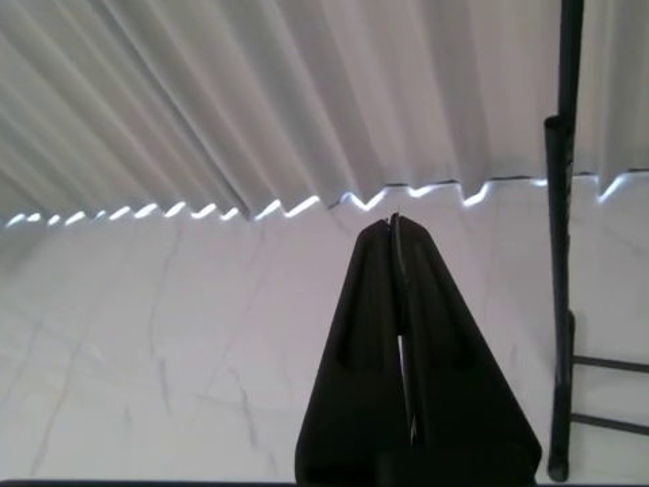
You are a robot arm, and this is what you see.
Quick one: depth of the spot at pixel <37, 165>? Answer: About 2.23 m
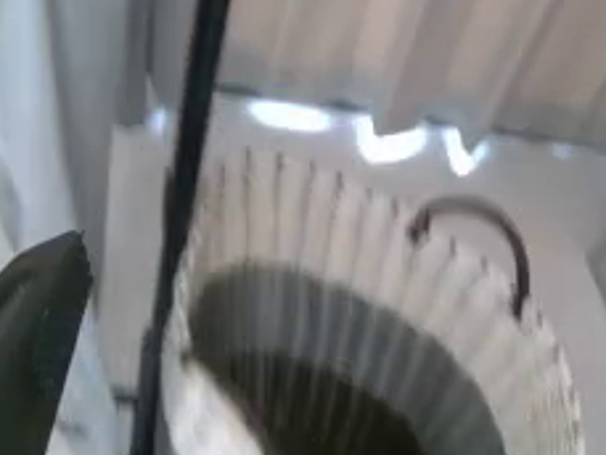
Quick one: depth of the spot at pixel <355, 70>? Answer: About 1.67 m
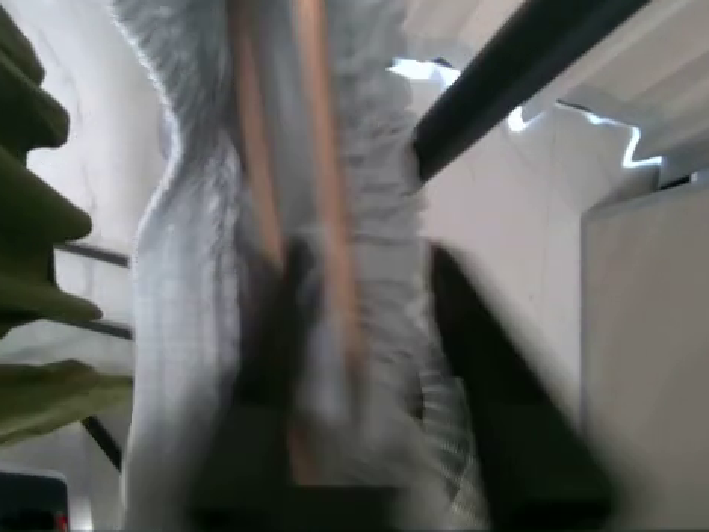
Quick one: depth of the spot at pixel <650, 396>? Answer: About 1.14 m
